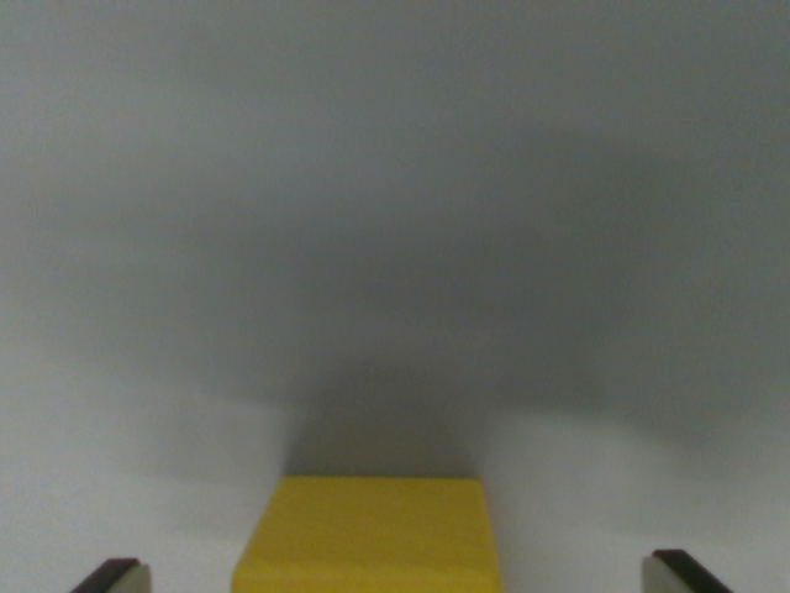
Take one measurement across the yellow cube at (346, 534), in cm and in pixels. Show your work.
Physical size: about 4.2 cm
Opposite edges: (253, 534), (491, 534)
Apparent size = 491 - 253 = 238 px
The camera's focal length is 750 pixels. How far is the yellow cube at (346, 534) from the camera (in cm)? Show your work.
Depth = focal length * physical size / apparent size = 750 * 4.2 / 238 = 13.2 cm
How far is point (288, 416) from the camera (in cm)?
16.1
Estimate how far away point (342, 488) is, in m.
0.155
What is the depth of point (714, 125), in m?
0.152
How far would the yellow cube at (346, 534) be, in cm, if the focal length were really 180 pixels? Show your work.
Depth = focal length * physical size / apparent size = 180 * 4.2 / 238 = 3.2 cm
